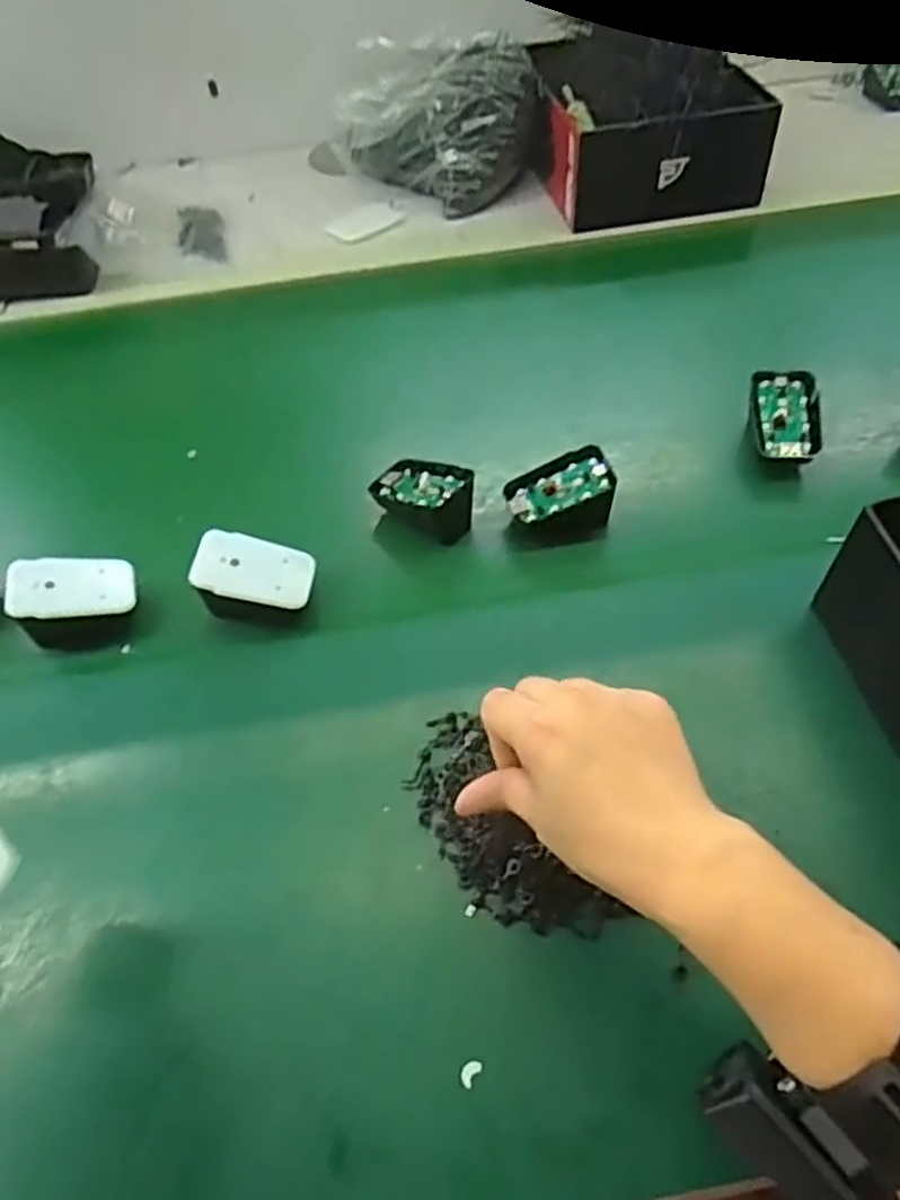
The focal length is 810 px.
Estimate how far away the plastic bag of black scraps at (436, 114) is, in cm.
75.9
